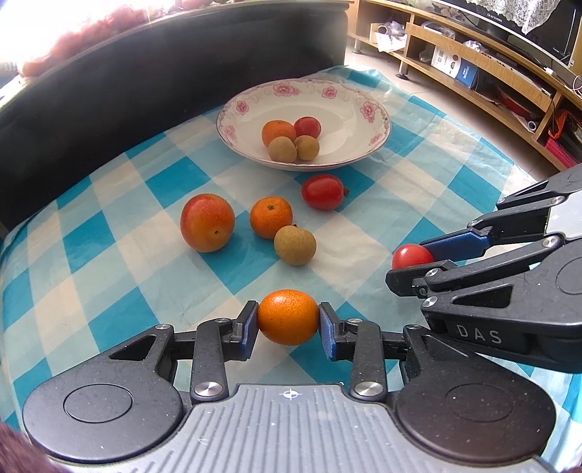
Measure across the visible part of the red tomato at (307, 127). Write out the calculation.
Real size ~ 2.8 cm
Edge pixels: (293, 126), (321, 128)
Size in pixels = sqrt((321 - 293)**2 + (128 - 126)**2) = 28 px
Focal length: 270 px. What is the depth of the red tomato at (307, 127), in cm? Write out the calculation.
Depth = focal length * real size / size in pixels = 270 * 2.8 / 28 = 27.0 cm
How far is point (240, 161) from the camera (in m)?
0.271
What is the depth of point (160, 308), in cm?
18.2
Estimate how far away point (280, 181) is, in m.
0.253
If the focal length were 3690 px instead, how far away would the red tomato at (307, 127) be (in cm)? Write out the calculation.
Depth = focal length * real size / size in pixels = 3690 * 2.8 / 28 = 369.0 cm
